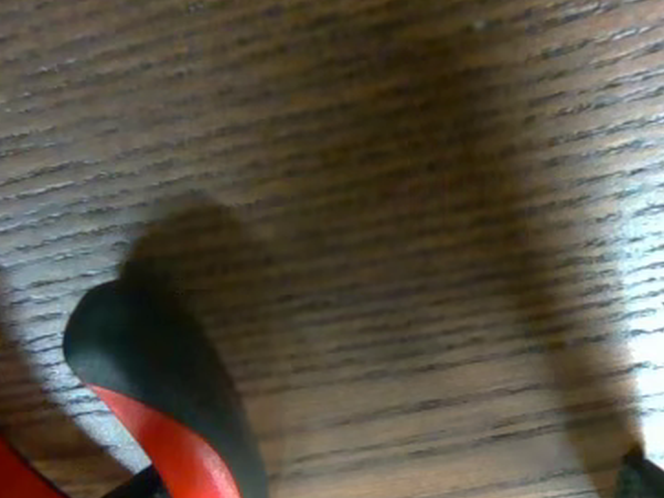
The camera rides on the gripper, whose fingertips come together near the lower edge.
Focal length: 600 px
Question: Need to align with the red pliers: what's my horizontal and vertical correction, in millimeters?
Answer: 34 millimeters to the left, 29 millimeters up

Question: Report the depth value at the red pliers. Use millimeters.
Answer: 77 millimeters

